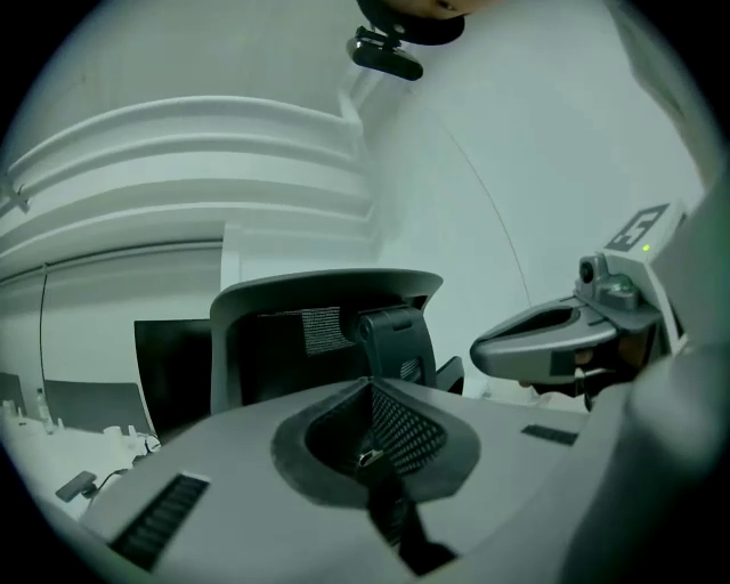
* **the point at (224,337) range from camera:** 13.4 centimeters
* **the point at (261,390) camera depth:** 14.8 centimeters
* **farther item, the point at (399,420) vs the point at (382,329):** the point at (382,329)
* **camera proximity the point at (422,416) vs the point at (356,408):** the point at (422,416)
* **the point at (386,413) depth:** 8.5 centimeters
